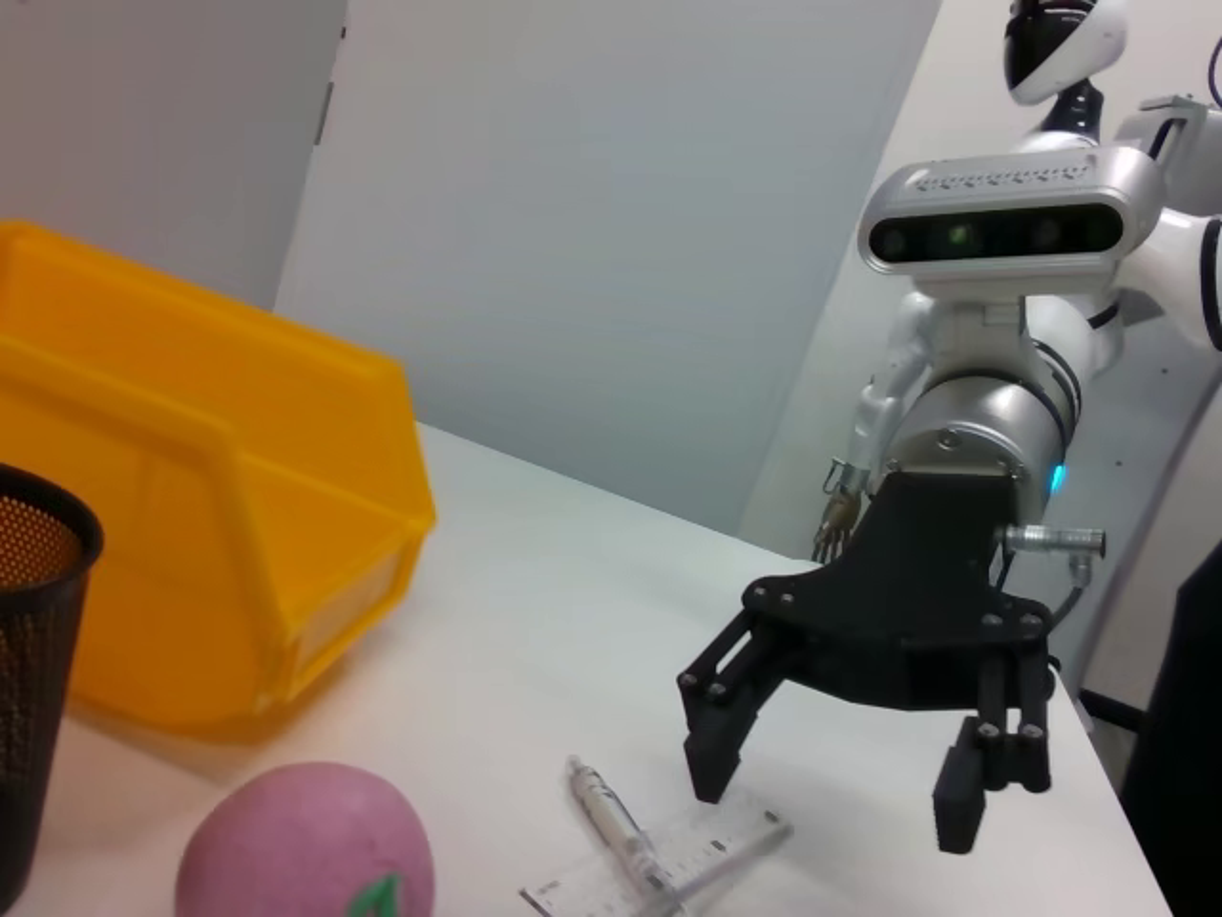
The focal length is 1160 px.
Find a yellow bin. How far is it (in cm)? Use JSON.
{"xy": [193, 518], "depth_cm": 37.0}
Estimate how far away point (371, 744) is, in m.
0.44
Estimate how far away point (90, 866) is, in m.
0.34
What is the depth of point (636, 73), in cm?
82.3
